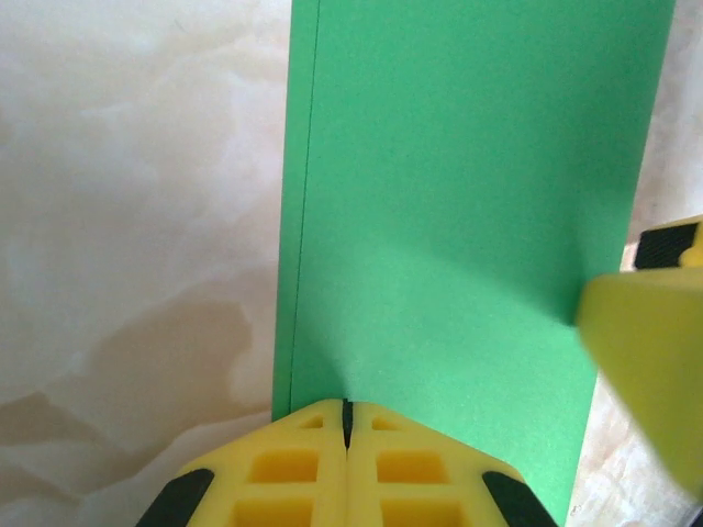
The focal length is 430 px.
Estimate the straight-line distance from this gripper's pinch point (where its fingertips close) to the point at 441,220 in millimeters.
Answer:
49

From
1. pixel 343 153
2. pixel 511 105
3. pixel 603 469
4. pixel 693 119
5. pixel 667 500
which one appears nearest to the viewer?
pixel 343 153

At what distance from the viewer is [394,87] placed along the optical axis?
3.24 inches

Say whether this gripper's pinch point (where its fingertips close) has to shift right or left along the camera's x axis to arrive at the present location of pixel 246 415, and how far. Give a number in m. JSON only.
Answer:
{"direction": "left", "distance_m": 0.019}

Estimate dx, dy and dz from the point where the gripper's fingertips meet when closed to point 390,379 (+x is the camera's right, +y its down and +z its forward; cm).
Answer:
(1.0, -0.9, 0.5)

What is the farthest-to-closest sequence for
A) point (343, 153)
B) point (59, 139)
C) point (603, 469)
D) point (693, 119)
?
1. point (603, 469)
2. point (693, 119)
3. point (343, 153)
4. point (59, 139)

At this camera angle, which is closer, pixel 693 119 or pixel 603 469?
pixel 693 119

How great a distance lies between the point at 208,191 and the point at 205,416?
40 mm

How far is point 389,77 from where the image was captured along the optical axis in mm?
81

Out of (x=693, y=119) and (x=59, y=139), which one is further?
(x=693, y=119)

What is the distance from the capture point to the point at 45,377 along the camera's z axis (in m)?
0.060

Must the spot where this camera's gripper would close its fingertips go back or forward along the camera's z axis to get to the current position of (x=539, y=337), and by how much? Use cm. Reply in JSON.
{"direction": "forward", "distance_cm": 3.5}

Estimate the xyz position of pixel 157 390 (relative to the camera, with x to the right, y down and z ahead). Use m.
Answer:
(-0.030, 0.020, 0.070)

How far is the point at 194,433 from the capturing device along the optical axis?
0.249 feet

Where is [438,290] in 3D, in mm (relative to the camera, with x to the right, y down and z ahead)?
(22, 5, 101)

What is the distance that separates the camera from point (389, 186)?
0.284ft

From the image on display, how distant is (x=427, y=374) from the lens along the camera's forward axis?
10.5 centimetres

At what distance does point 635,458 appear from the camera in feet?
0.767

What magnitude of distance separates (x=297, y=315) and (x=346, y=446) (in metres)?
0.025

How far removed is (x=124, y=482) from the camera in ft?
0.232

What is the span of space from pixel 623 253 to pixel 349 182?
0.121 metres

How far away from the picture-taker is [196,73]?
6.2 centimetres

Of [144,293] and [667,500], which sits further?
[667,500]

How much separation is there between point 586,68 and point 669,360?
8.2 cm

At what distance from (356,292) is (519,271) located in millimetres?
53

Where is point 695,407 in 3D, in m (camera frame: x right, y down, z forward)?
(0.056, 0.022, 0.068)

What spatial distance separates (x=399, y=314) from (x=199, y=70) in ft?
0.200
